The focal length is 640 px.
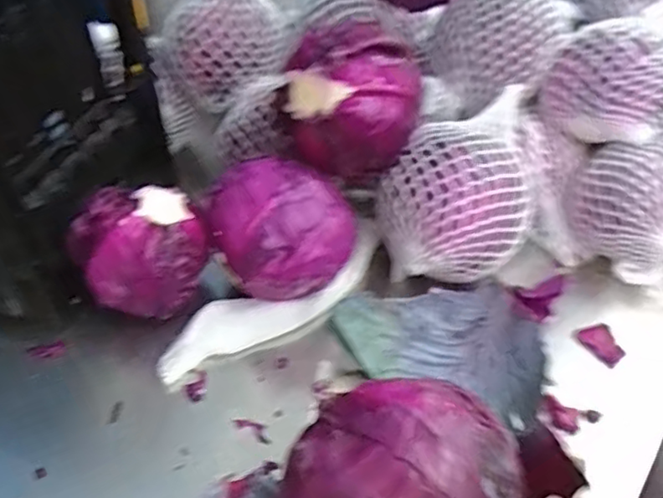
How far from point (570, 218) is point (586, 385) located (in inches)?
6.62

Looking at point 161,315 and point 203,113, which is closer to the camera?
point 161,315

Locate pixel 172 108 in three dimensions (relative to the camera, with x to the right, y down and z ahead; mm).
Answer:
(-180, -159, 731)

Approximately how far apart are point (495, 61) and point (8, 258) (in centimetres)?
47.9

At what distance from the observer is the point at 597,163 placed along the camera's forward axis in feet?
1.98

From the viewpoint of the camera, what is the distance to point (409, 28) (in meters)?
0.80

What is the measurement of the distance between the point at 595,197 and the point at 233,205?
32.8cm

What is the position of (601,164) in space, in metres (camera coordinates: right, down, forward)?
(0.249, -0.077, 0.600)

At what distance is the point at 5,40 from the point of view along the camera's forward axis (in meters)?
0.46

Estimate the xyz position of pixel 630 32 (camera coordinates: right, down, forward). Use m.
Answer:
(0.268, -0.193, 0.588)

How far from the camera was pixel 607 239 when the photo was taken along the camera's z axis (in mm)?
596

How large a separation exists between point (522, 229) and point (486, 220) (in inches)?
1.86

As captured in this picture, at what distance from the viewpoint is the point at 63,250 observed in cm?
56.4

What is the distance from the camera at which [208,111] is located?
728mm

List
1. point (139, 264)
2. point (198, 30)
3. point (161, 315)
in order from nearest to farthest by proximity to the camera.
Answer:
point (139, 264), point (161, 315), point (198, 30)

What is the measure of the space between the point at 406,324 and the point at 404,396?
0.18 meters

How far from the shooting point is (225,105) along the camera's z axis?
0.70m

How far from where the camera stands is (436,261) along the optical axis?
0.56 metres

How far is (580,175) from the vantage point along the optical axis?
24.78 inches

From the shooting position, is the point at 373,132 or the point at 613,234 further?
the point at 613,234

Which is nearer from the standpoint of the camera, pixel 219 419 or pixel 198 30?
pixel 219 419

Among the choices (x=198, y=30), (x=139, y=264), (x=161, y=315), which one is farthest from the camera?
(x=198, y=30)

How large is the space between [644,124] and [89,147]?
1.697 feet
